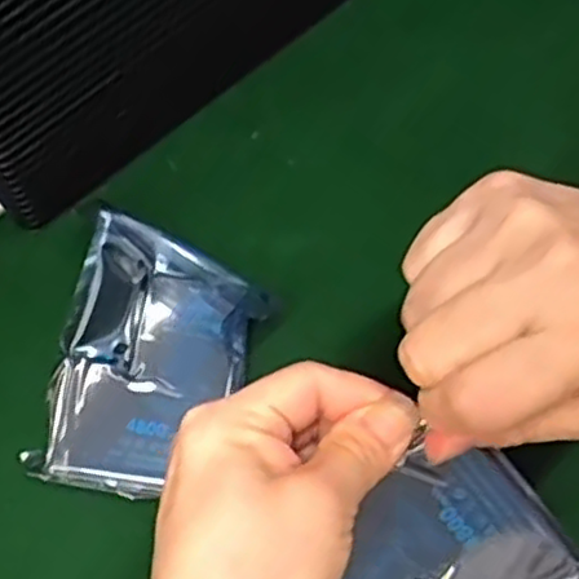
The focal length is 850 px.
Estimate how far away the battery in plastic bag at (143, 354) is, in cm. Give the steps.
Edge pixels: (184, 244), (105, 492)
Real span ≈ 10.8 cm
Span in the image = sqrt((184 - 105)^2 + (492 - 244)^2) = 260 px
Depth = focal length * real span / span in the image = 850 * 10.8 / 260 = 35.3 cm
